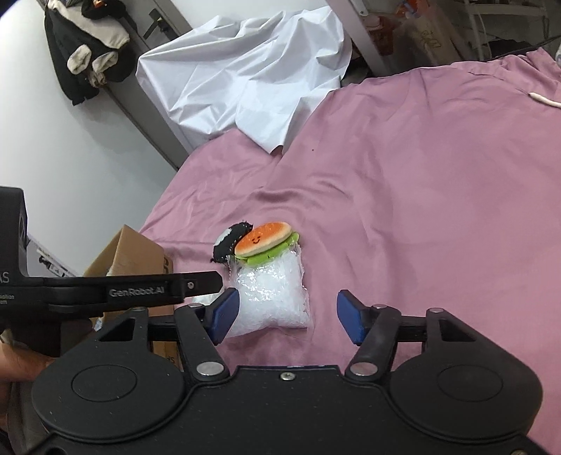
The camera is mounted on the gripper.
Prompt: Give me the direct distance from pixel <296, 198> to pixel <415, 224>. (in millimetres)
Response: 143

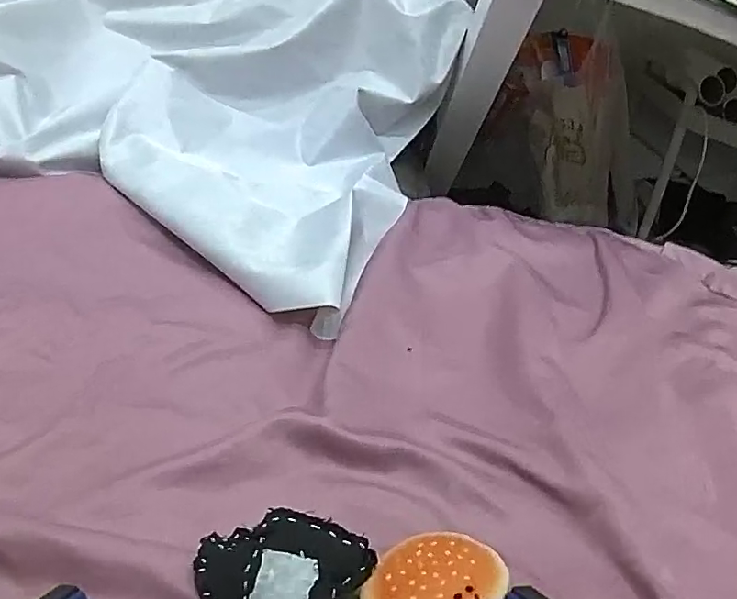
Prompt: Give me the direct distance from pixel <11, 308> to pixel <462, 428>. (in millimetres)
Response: 267

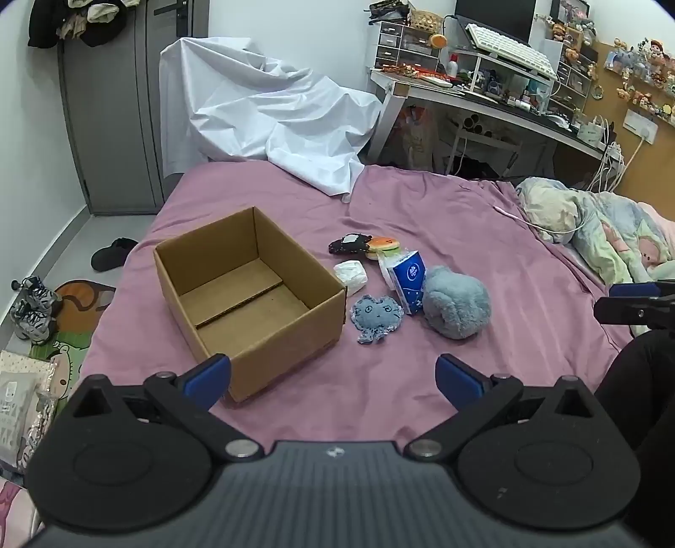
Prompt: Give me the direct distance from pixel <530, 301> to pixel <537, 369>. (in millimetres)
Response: 140

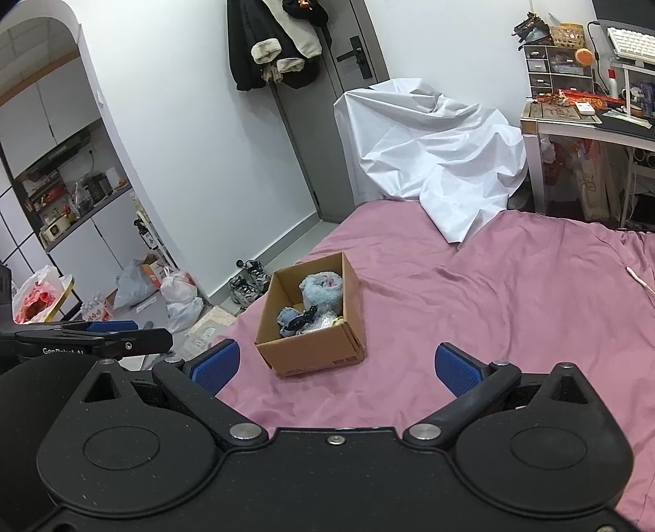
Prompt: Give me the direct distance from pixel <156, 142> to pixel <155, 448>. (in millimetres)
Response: 1534

